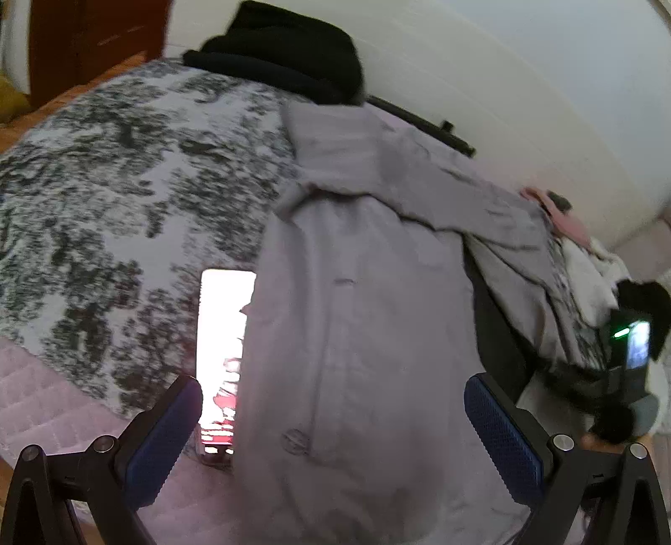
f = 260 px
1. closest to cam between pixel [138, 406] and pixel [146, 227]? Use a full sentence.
In this photo, of pixel [138, 406] and pixel [146, 227], the one closer to the camera is pixel [138, 406].
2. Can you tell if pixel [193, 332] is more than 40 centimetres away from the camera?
No
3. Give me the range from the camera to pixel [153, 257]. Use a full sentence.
Pixel [153, 257] lies at roughly 19.2 centimetres from the camera.
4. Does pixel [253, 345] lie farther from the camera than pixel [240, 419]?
Yes
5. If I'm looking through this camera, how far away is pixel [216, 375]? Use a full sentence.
Relative to the camera, pixel [216, 375] sits at a depth of 17.8 centimetres.
